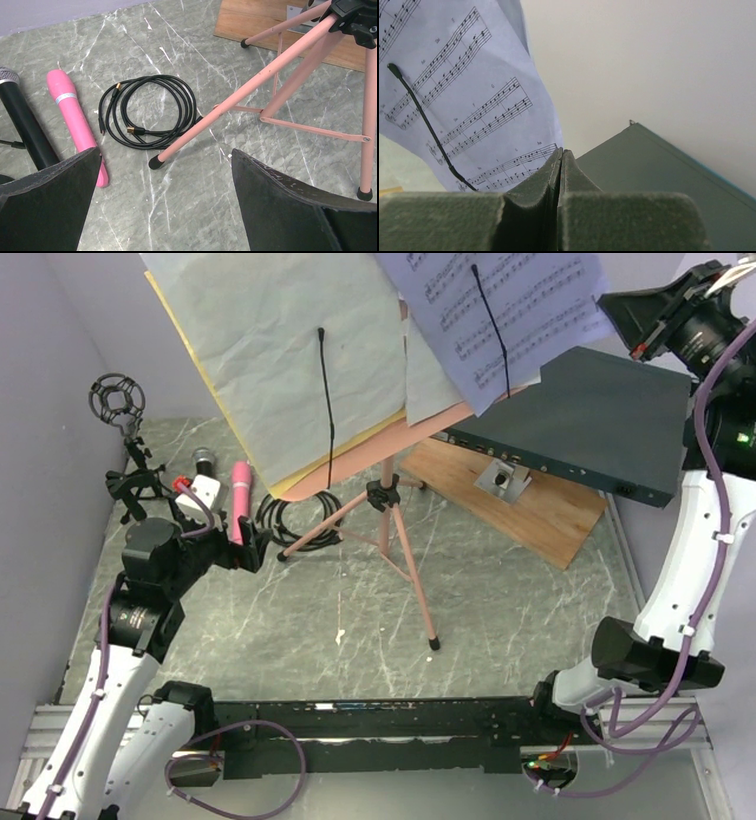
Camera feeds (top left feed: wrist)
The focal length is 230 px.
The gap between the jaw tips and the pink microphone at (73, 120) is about 286 millimeters.
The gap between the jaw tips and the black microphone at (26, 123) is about 328 millimeters.
